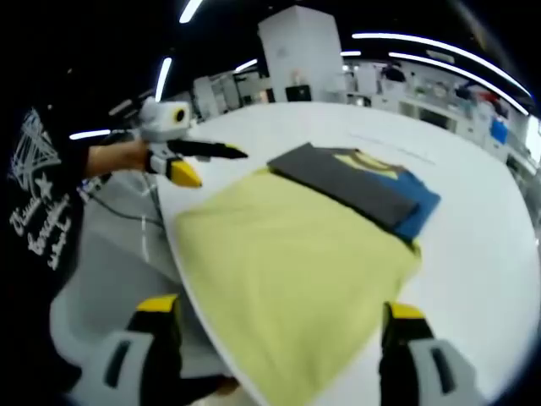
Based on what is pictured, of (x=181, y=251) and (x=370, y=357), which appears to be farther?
(x=181, y=251)

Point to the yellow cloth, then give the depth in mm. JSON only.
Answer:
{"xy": [287, 254], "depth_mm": 220}

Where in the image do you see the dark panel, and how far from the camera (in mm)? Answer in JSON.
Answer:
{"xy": [347, 190], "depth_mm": 277}

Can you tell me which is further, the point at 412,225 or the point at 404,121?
the point at 404,121

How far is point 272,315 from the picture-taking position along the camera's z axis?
165 millimetres

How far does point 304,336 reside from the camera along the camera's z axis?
0.143 meters

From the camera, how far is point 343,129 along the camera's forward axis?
0.518 metres

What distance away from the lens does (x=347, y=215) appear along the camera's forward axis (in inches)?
9.62

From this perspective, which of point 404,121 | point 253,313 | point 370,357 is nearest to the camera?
point 370,357

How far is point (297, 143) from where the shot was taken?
48.2cm

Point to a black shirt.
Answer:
(34, 211)

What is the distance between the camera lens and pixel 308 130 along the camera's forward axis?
55.6 centimetres

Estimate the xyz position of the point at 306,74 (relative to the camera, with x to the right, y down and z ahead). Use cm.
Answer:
(45.6, -228.6, 212.4)

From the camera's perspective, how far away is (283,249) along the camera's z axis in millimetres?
226

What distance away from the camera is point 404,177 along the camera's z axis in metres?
0.275

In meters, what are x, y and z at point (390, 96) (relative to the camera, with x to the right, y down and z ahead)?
(1.405, -1.502, 1.491)

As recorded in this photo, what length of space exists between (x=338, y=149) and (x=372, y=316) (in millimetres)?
383

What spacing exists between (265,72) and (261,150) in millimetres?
3198

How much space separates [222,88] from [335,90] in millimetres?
3932

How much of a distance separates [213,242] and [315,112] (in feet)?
2.639
